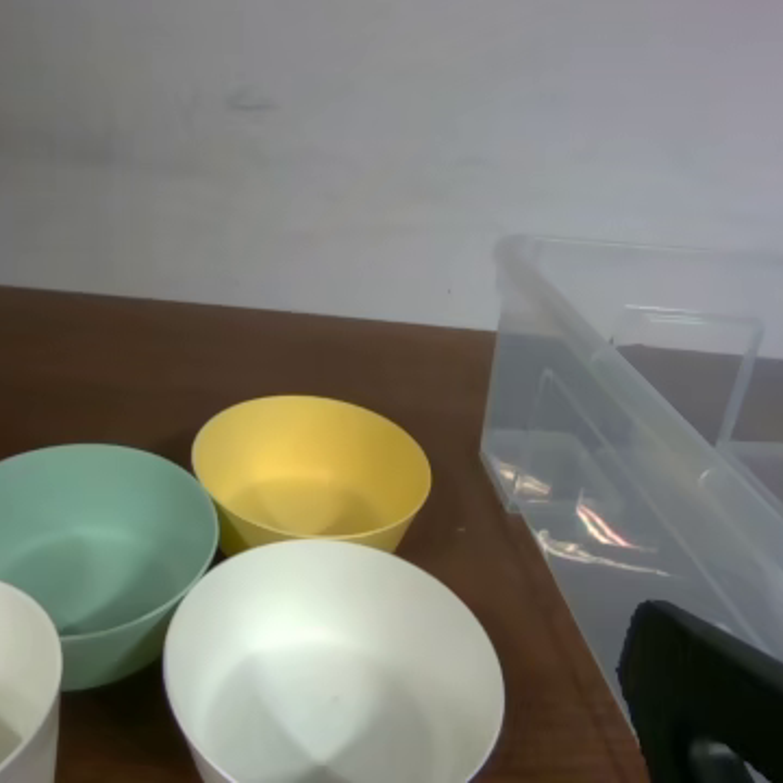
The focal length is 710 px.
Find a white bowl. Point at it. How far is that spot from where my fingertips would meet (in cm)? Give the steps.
Where the fingertips would meet: at (286, 643), depth ~ 9.5 cm
White bowl: at (338, 677), depth ~ 28.9 cm
Ahead = object depth - fingertip depth = 28.9 - 9.5 = 19.4 cm
Right of the fingertips ~ 1.9 cm
Down from the fingertips ~ 8.3 cm
Total distance = sqrt(ahead**2 + right**2 + down**2) = sqrt(19.4**2 + 1.9**2 + 8.3**2) = 21.2 cm
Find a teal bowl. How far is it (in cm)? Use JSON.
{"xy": [81, 523], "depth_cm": 34.8}
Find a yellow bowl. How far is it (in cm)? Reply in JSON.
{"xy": [314, 470], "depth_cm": 40.9}
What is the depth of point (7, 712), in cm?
21.8
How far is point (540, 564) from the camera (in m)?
0.37
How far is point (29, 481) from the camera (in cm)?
33.1
